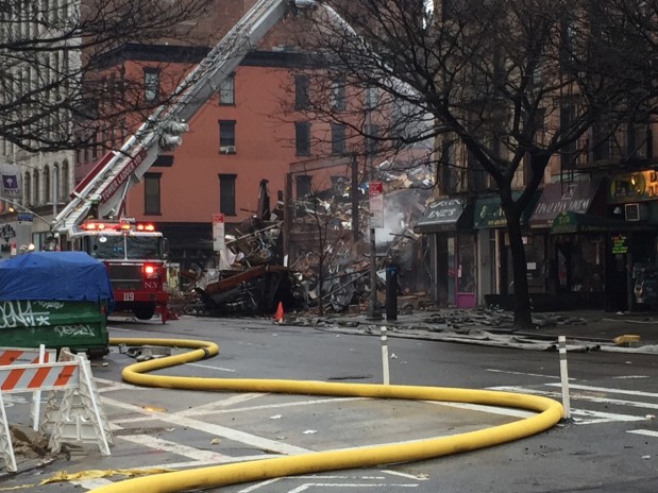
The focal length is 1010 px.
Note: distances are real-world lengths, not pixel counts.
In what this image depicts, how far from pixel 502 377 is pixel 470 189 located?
20283mm

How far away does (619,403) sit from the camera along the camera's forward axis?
1203 centimetres

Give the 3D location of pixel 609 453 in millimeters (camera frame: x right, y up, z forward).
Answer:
(2522, -1858, 9056)

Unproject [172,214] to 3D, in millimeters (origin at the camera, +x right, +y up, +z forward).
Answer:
(-9780, 2029, 63057)

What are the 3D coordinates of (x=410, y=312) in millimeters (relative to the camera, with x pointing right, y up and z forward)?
(2693, -2186, 33158)

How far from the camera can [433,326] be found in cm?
2653

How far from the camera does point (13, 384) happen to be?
8.90 m

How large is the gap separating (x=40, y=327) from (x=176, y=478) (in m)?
9.79

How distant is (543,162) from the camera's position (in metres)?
23.9

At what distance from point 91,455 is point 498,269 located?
25.6 metres

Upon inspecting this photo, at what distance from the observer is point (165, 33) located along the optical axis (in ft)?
59.3

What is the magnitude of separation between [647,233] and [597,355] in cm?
1037

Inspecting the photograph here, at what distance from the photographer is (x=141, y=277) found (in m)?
29.0

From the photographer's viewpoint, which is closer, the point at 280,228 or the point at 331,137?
the point at 280,228

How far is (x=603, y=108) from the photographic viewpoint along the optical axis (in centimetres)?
2152

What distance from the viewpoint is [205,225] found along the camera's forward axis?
6406 cm

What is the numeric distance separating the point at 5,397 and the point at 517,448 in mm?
7543

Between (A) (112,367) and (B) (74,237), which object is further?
(B) (74,237)

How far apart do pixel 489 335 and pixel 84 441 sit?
48.3 ft

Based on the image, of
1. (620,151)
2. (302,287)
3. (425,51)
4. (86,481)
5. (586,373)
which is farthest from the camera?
(302,287)

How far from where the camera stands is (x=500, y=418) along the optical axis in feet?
36.2

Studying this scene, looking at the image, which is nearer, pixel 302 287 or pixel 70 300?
pixel 70 300

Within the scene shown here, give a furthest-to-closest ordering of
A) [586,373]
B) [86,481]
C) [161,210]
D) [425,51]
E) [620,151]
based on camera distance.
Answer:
[161,210], [620,151], [425,51], [586,373], [86,481]
